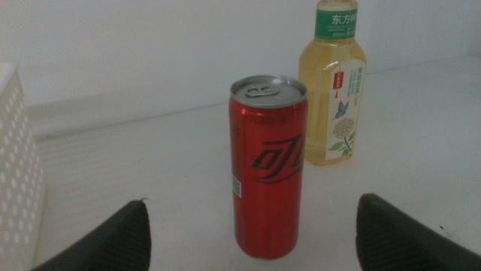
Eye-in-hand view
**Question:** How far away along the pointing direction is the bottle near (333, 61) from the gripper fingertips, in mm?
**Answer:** 247 mm

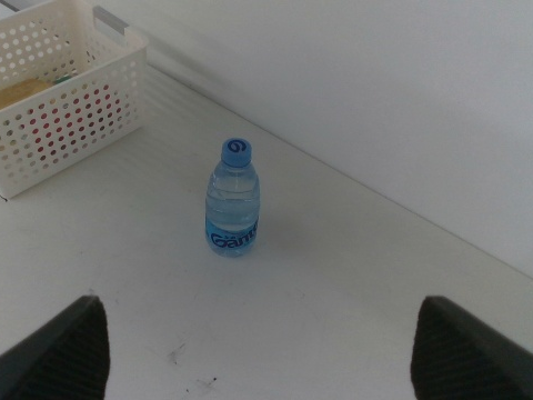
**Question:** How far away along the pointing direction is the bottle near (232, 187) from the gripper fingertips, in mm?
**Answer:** 414 mm

